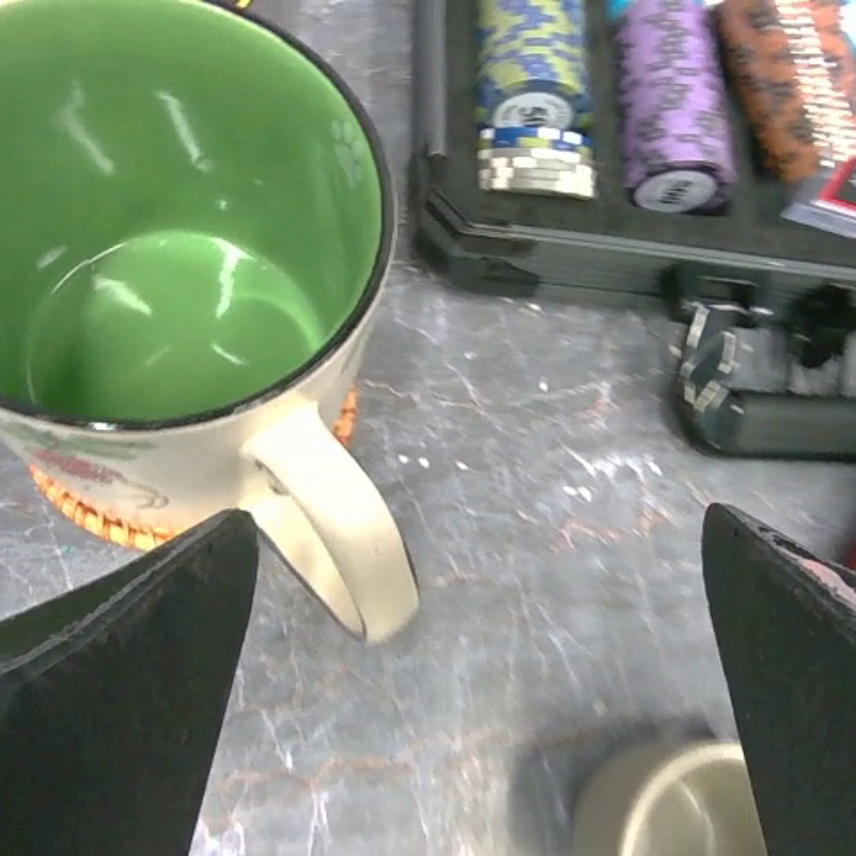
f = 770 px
| remaining gripper advance to the mug at x=115, y=191 | 9.4 cm |
| remaining gripper advance to the black case at x=534, y=248 | 12.8 cm |
| lateral correction for the black case at x=534, y=248 | Right |
| the mug at x=115, y=191 left/right of gripper | Left |
